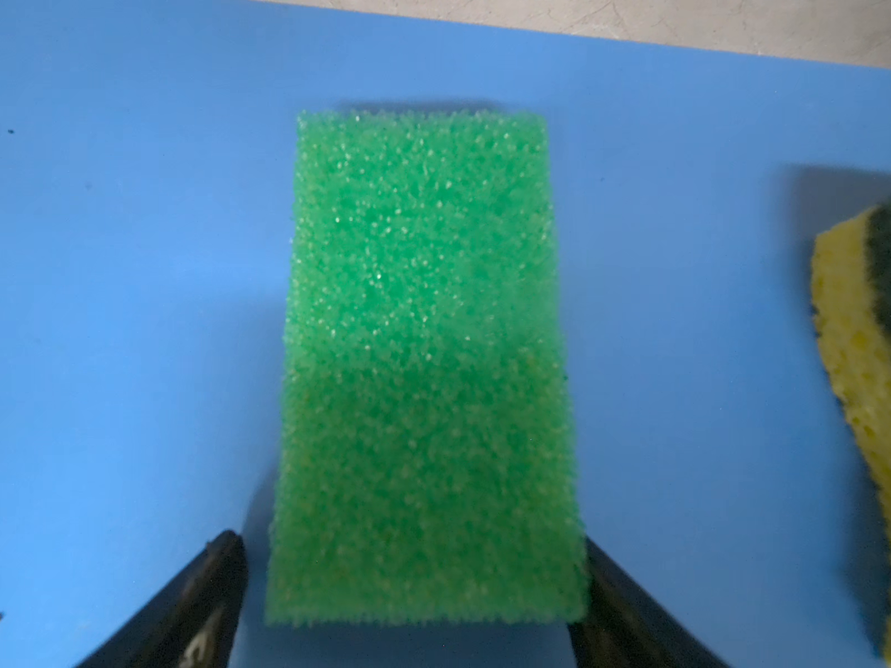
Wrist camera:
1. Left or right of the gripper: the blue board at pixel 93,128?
Left.
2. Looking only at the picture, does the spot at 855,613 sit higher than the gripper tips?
No.
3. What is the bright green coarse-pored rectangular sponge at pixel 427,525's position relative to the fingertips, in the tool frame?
7 mm to the right, 14 mm up and 4 mm back.
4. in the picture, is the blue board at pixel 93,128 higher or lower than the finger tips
Higher.
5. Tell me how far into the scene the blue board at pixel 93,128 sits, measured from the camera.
122 mm.
